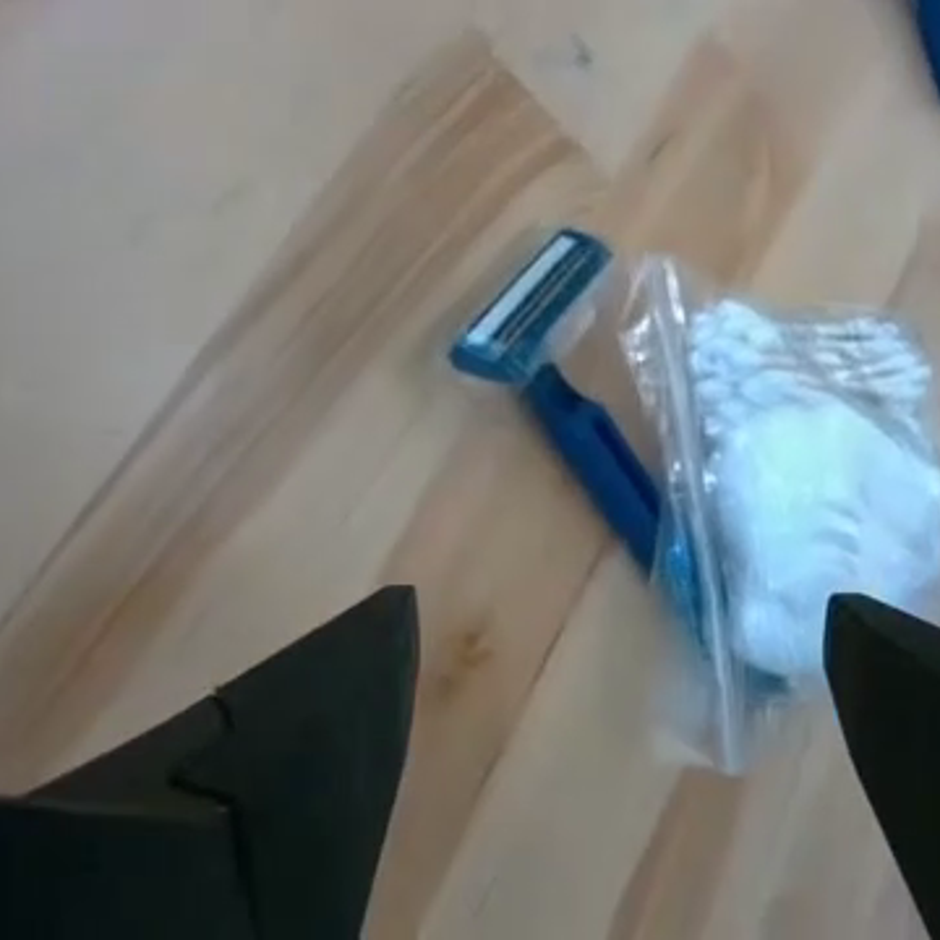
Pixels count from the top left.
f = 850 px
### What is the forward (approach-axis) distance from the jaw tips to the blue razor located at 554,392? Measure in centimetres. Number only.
5.9

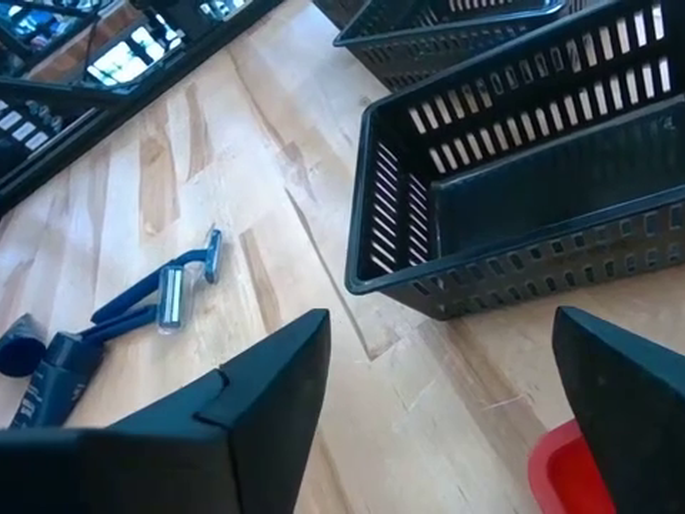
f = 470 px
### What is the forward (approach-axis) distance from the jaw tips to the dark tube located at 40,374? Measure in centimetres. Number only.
14.3

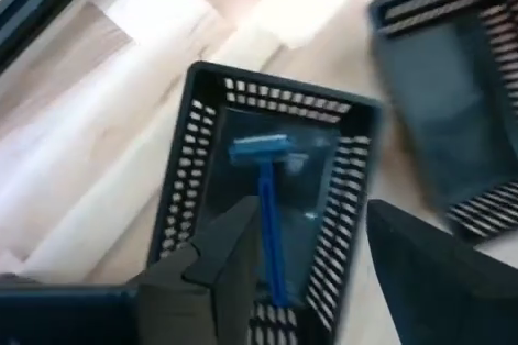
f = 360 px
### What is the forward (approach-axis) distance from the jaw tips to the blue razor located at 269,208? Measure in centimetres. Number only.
12.3

